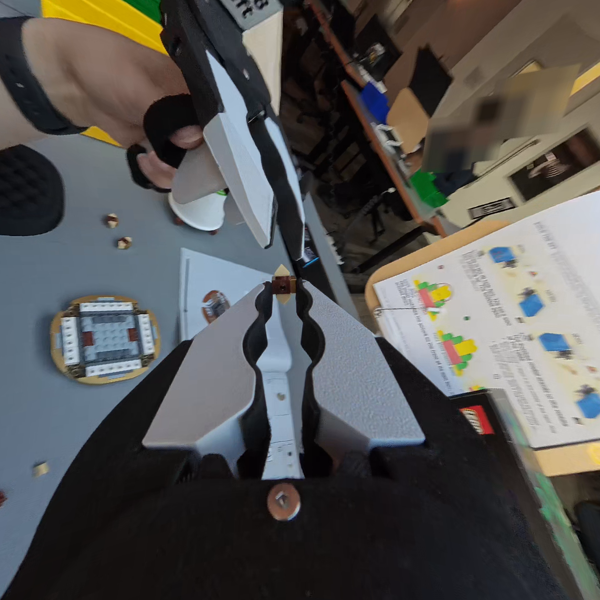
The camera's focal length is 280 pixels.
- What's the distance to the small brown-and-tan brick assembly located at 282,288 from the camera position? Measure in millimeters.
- 147 millimetres
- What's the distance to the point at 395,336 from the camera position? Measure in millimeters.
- 447 millimetres
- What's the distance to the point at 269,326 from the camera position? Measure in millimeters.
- 467 millimetres
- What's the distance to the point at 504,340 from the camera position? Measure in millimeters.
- 393 millimetres
